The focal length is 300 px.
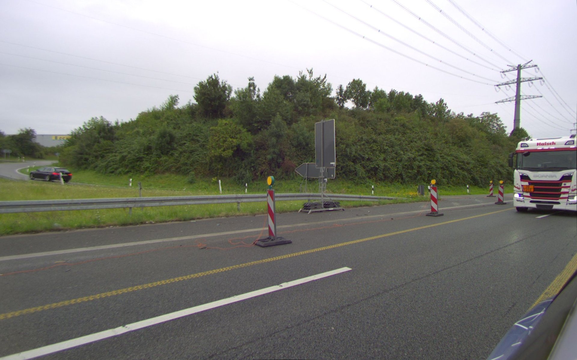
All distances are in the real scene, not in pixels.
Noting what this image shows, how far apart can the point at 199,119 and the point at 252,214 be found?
1261 inches

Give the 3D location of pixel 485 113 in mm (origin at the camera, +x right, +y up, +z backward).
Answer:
(47514, 14362, -70723)

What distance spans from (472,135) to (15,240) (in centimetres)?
6044

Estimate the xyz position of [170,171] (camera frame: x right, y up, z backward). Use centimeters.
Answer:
(-1308, 57, -3407)

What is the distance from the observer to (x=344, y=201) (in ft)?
51.3

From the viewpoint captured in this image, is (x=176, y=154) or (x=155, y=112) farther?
(x=155, y=112)

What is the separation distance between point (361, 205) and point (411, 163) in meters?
23.5

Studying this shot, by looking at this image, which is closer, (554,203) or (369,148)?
(554,203)

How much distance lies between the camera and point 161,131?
3519 centimetres

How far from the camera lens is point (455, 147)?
4778 centimetres

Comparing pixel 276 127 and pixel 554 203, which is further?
pixel 276 127

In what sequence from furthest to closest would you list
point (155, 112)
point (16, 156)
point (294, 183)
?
point (16, 156), point (155, 112), point (294, 183)

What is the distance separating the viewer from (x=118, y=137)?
142 feet

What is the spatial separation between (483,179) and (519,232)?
39.2 m

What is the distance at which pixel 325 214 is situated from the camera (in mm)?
11832

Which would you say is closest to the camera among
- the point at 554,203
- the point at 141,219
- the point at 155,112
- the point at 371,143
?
the point at 141,219

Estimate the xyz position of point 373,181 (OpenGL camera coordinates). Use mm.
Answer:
(9986, -472, -33532)

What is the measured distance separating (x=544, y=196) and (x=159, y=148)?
34.5 metres

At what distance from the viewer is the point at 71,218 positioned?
904cm

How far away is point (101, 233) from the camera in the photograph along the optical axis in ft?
24.8

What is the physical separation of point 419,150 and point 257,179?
2194 centimetres

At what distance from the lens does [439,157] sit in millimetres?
39470

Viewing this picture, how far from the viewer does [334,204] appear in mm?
13596
